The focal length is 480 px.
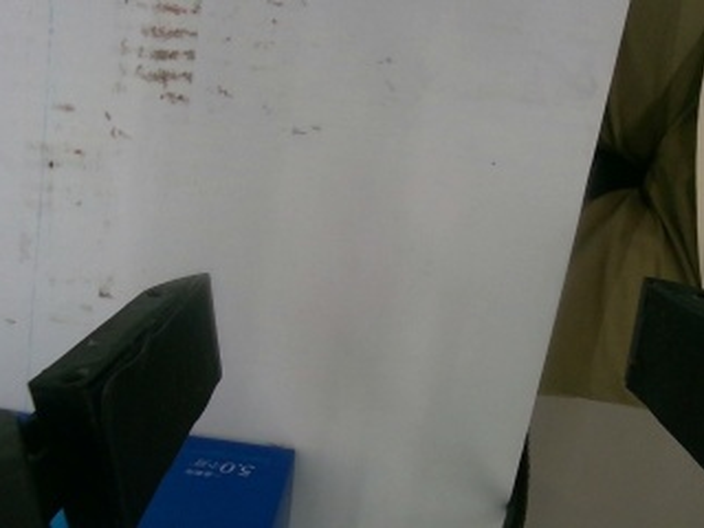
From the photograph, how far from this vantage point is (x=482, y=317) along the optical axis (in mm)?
270

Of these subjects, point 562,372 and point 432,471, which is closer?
point 432,471

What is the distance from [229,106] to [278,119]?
0.027m

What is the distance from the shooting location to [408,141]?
25.8cm

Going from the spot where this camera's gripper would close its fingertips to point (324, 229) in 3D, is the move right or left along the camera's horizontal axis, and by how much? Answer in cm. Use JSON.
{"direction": "left", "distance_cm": 3.0}

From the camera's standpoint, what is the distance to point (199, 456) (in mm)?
270

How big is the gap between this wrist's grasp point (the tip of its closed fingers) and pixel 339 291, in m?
0.160

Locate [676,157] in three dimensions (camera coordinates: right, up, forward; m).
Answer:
(0.239, 0.079, 0.339)

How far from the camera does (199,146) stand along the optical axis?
263 millimetres

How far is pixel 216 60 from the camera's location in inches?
10.07

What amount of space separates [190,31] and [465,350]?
0.753 feet

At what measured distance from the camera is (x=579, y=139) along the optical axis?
0.835ft

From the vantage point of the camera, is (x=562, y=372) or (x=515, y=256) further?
(x=562, y=372)

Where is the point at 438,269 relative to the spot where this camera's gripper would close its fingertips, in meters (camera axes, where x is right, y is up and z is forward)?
(0.034, 0.005, 0.155)

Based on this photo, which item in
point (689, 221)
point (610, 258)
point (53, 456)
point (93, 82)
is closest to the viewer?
point (53, 456)

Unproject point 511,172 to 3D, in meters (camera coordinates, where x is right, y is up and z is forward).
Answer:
(0.088, 0.050, 0.259)

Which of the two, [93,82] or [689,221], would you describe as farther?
[689,221]

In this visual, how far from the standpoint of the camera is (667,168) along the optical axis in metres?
0.345

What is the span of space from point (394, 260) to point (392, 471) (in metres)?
0.128

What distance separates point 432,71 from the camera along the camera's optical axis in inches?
9.95

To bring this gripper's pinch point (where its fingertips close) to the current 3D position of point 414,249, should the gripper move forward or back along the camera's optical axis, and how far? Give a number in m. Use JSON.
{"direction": "forward", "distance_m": 0.154}

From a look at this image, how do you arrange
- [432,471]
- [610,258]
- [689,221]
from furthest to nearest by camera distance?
[610,258] → [689,221] → [432,471]

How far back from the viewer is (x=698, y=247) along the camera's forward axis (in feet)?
1.055

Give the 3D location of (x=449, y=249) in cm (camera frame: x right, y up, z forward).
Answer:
(5.5, 0.8, 26.6)

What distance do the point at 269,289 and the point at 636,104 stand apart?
31.3 centimetres

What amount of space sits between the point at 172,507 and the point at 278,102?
0.691ft

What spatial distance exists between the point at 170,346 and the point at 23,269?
25.5 centimetres
